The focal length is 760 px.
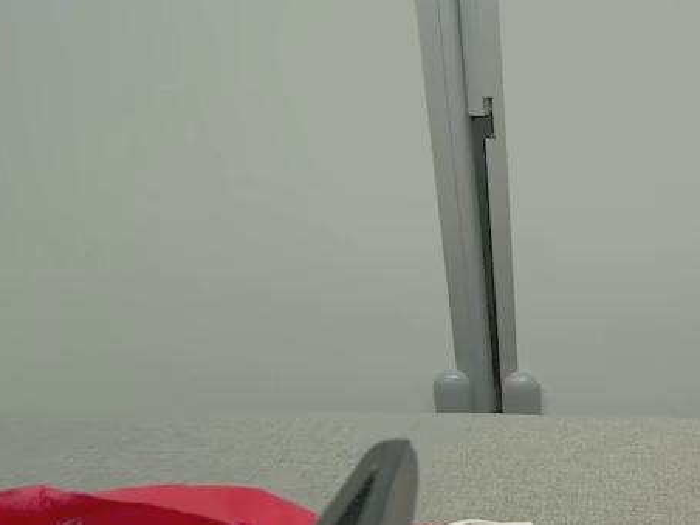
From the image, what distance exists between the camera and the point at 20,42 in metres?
0.791

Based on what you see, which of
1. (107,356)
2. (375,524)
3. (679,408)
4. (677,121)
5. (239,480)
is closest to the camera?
(375,524)

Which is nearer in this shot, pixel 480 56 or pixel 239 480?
pixel 239 480

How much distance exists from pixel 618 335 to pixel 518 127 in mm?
217

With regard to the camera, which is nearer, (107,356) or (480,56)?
(480,56)

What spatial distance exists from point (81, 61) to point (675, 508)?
665 millimetres

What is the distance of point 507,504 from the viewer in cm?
32.7

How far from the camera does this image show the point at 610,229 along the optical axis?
66.9 centimetres

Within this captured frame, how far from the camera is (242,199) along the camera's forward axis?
2.542ft

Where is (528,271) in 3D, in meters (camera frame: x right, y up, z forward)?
(0.163, -0.009, 0.708)

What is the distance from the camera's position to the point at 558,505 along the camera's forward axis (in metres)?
0.319

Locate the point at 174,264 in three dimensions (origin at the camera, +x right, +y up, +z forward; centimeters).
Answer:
(-16.7, -0.5, 82.2)

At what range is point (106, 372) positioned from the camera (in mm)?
894

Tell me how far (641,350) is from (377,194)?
0.291 meters

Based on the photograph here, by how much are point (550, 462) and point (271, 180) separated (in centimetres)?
46.3

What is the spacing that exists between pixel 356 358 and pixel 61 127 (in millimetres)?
345

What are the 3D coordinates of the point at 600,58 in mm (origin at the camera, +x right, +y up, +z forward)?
(204, 171, 627)

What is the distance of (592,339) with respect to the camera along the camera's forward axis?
0.710 meters

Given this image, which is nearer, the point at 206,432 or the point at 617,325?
the point at 206,432

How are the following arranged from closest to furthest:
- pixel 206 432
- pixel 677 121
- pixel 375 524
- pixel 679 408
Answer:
1. pixel 375 524
2. pixel 206 432
3. pixel 677 121
4. pixel 679 408

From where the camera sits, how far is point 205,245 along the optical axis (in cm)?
80.5

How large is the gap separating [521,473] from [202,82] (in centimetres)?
51.4

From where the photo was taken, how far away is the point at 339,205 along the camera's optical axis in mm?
748
